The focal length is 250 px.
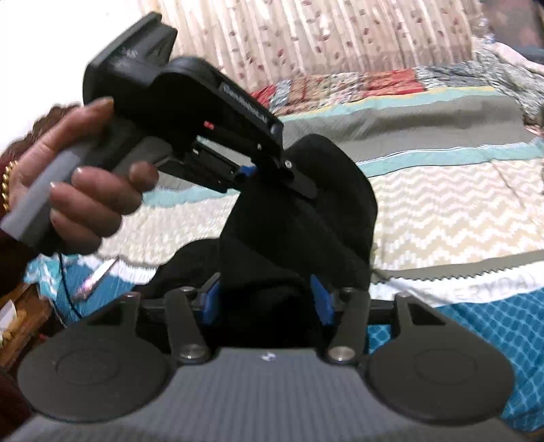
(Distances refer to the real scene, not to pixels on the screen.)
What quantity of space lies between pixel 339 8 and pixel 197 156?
1351mm

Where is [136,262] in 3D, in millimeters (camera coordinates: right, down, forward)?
(-290, 97, 503)

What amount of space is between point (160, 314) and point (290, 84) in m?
1.209

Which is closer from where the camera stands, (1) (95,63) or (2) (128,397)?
(2) (128,397)

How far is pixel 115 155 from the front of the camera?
13.3 cm

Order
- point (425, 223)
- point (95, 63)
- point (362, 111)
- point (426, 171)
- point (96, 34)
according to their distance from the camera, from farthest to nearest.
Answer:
point (96, 34), point (362, 111), point (426, 171), point (425, 223), point (95, 63)

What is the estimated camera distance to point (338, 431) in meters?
0.032

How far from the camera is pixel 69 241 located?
12.4 centimetres

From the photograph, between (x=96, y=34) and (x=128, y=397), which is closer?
(x=128, y=397)

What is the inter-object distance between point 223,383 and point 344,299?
60mm

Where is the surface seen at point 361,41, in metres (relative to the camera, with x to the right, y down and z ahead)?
(0.489, -0.924, 1.022)

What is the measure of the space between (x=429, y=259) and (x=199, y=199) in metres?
0.624

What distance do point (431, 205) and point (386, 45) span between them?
1.165 metres

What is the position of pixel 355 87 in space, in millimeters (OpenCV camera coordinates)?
(372, -554, 926)

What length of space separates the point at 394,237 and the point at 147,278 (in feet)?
1.376

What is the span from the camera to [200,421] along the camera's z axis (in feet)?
0.113

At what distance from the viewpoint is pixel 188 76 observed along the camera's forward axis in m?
0.103

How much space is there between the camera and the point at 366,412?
0.116 feet

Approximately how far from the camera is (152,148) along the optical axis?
14.5 cm

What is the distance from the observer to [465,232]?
24.9cm

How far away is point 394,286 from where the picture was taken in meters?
0.239

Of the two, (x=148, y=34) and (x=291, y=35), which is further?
(x=291, y=35)

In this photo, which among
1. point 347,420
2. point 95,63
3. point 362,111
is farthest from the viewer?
point 362,111
